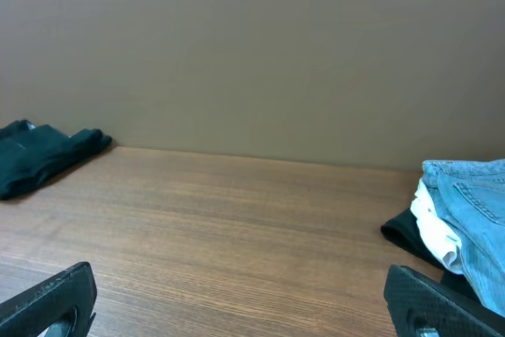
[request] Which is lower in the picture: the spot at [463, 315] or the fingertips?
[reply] the spot at [463, 315]
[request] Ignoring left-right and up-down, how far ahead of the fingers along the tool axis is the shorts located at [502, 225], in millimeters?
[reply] 232
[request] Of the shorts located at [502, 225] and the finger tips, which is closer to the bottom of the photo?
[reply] the finger tips
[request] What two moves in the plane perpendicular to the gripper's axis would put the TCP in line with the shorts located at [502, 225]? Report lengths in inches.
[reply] right 12.1, then down 5.6
